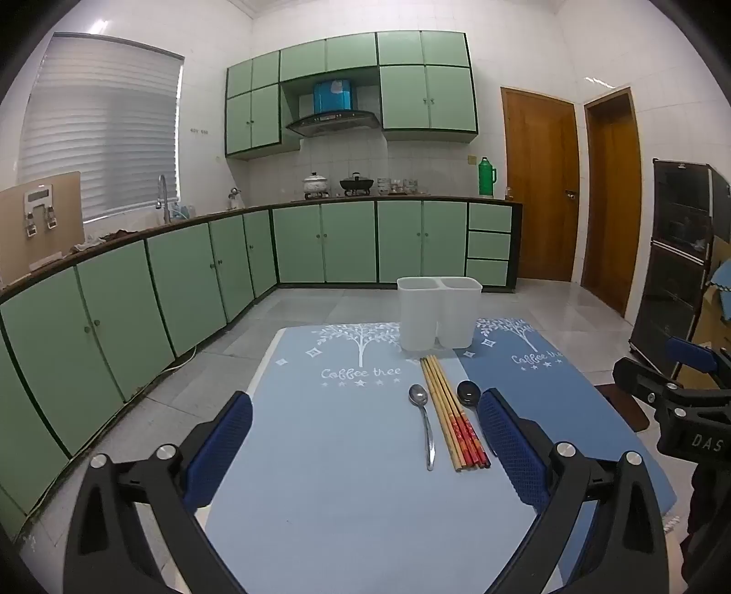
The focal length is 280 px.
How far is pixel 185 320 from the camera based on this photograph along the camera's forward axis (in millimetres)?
1373

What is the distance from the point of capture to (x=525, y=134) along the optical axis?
204.6 centimetres

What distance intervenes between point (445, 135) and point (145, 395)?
2830 millimetres

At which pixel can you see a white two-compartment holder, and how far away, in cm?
(438, 313), 49.6 cm

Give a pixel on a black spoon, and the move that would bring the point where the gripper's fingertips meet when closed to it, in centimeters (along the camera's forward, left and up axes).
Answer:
(470, 395), offset (24.3, -15.3, -8.8)

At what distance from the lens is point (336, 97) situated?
1.994 metres

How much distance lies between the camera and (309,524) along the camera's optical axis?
0.216 meters

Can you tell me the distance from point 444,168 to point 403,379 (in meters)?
2.534

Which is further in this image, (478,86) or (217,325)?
(478,86)

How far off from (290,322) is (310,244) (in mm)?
813

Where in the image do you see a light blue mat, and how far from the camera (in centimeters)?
(329,457), 30.1 centimeters

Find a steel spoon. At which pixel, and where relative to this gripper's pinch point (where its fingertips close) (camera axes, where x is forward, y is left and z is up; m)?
[418,395], offset (0.261, -0.077, -0.088)

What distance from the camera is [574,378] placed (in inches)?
15.17

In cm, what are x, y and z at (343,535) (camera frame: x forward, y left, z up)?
(20.5, 2.1, -21.5)

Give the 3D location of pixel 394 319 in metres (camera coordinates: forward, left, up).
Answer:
(1.838, -0.187, -0.058)

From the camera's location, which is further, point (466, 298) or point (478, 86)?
point (478, 86)

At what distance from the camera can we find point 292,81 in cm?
185.0

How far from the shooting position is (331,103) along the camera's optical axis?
2027 millimetres

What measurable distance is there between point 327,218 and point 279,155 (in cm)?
111.9

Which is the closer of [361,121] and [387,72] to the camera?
[387,72]

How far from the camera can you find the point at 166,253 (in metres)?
1.194
